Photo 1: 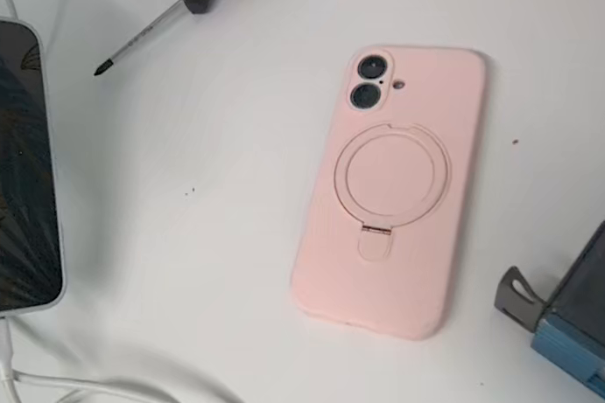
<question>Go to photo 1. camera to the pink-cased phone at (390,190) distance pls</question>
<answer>30.5 cm</answer>
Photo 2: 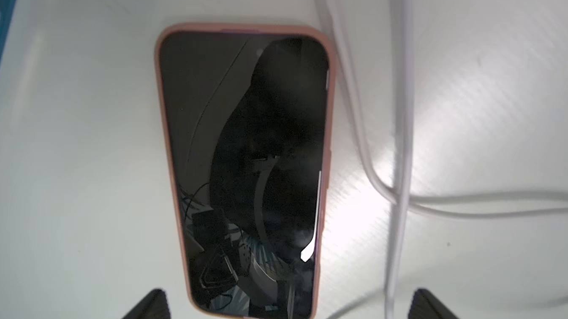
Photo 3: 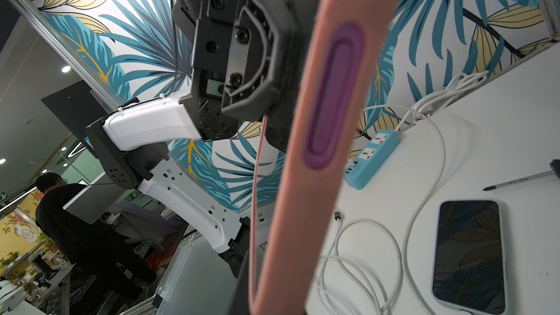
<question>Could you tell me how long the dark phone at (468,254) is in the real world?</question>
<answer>14.3 cm</answer>
